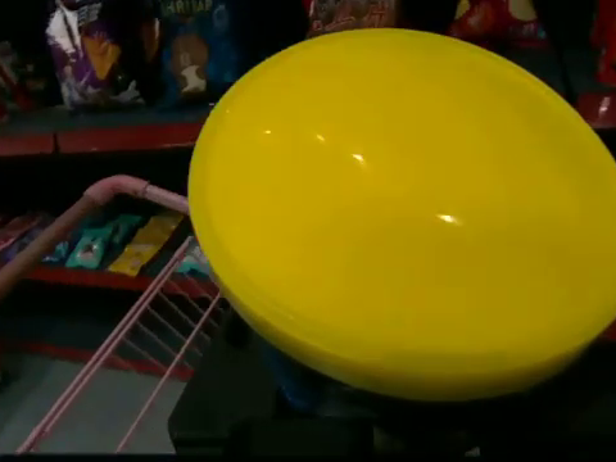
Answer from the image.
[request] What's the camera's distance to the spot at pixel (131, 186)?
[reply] The depth is 66.3cm.
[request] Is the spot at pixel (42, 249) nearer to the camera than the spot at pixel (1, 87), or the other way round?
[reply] the spot at pixel (42, 249)
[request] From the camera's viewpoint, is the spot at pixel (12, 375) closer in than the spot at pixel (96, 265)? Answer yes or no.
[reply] No
